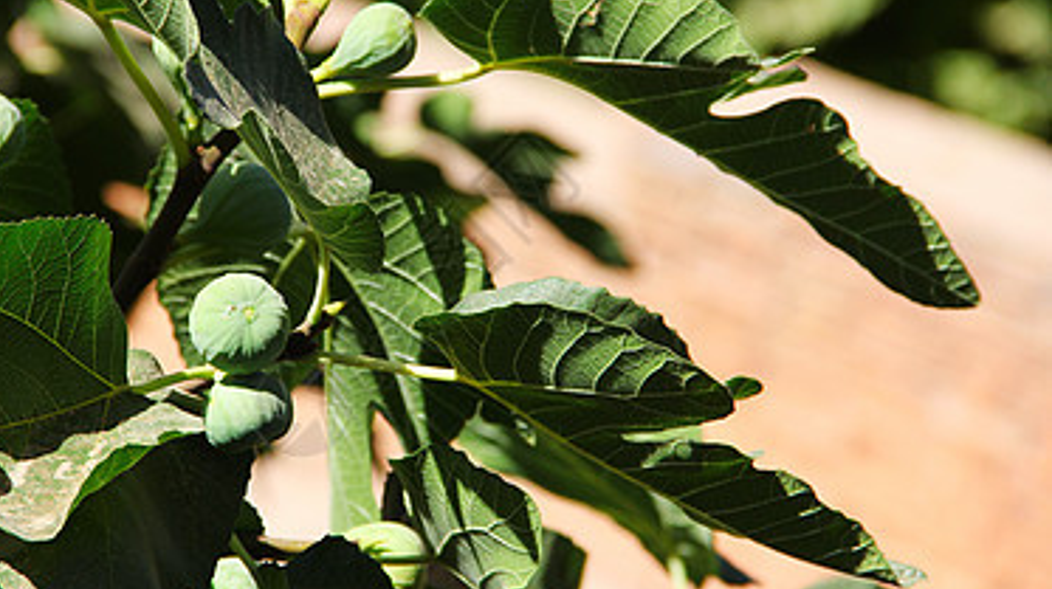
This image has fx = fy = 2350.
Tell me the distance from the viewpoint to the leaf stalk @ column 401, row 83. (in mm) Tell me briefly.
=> I'd say 718 mm.
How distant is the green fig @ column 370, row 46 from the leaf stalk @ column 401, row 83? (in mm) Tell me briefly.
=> My estimate is 20 mm.
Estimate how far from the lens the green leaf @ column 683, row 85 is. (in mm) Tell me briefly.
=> Around 701 mm.
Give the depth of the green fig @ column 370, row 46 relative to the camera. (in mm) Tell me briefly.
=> 703 mm or so.
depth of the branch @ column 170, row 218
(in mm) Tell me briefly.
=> That's 720 mm.
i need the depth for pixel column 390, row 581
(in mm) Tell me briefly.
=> Pixel column 390, row 581 sits about 722 mm away.
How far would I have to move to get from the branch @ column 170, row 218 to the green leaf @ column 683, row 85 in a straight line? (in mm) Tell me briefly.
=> Best guess: 161 mm.
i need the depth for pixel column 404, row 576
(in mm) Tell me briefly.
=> Looks like 745 mm.
